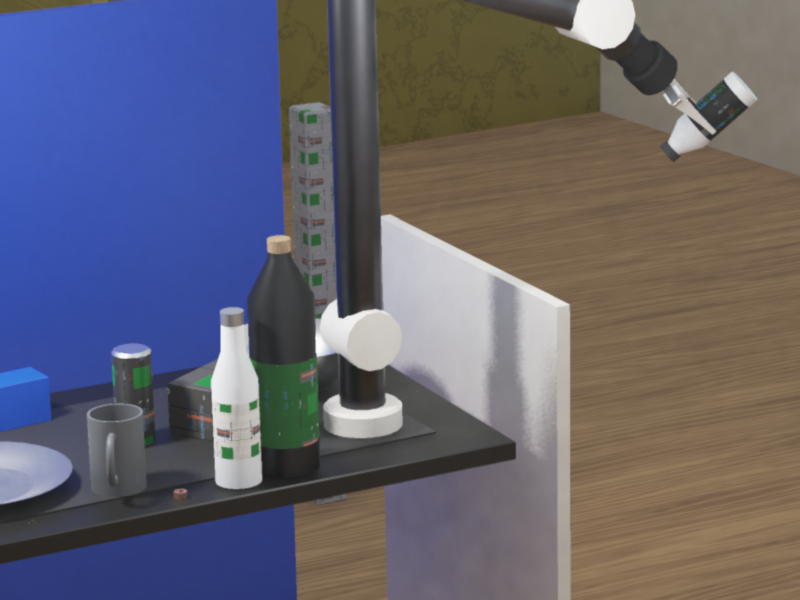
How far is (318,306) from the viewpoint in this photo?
510.9cm

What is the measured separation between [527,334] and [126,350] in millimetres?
546

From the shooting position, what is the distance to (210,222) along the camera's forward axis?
4183mm

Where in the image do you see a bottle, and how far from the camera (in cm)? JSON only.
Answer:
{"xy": [235, 408], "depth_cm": 343.7}

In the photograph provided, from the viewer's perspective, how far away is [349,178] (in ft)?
11.642

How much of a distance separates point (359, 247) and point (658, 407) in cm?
225.7

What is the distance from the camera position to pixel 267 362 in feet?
11.358

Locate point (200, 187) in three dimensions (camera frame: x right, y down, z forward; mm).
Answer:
(-308, -174, 4160)

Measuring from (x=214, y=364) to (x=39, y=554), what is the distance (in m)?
0.487

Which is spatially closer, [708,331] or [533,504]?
[533,504]

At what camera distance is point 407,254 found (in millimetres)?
3973

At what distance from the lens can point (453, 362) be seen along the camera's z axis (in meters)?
3.891

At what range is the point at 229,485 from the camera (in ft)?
11.385

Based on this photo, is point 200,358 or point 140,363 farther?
point 200,358

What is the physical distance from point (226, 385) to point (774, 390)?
8.540 feet

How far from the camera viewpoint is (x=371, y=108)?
3530 mm

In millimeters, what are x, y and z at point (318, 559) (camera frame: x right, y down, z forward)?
(-150, 479, 4968)

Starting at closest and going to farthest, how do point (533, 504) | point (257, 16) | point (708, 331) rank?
point (533, 504), point (257, 16), point (708, 331)
